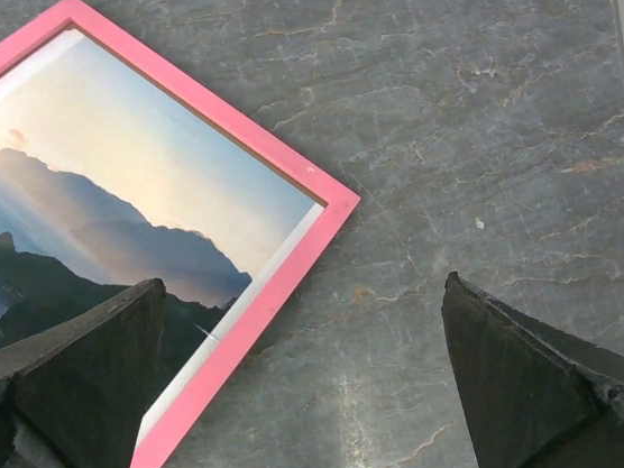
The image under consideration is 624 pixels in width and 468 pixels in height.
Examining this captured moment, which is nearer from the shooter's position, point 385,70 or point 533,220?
point 533,220

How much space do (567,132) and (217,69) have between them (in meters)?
0.338

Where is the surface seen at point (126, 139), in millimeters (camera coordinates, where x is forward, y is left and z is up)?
(444, 171, 87)

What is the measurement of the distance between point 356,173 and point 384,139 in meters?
0.042

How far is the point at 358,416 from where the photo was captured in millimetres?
405

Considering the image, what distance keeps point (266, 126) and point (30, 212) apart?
8.92 inches

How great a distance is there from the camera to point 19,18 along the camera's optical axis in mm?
481

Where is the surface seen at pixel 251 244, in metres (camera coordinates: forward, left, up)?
(0.425, 0.052, -0.009)

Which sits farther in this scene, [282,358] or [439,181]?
[439,181]

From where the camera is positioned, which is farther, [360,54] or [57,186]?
[360,54]

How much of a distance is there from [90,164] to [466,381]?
40.8 cm

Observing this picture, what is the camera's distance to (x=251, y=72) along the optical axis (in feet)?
1.533

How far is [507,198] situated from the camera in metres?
0.442

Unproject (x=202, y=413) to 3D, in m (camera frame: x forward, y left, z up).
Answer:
(0.405, 0.092, -0.151)

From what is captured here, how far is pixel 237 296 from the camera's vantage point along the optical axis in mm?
417

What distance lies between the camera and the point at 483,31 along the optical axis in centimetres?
47.6

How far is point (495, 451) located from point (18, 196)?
455mm

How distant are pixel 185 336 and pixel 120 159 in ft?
0.560

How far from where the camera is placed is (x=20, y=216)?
1.412 feet

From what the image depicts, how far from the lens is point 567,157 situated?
0.450 meters

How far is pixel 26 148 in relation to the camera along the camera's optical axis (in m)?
0.442
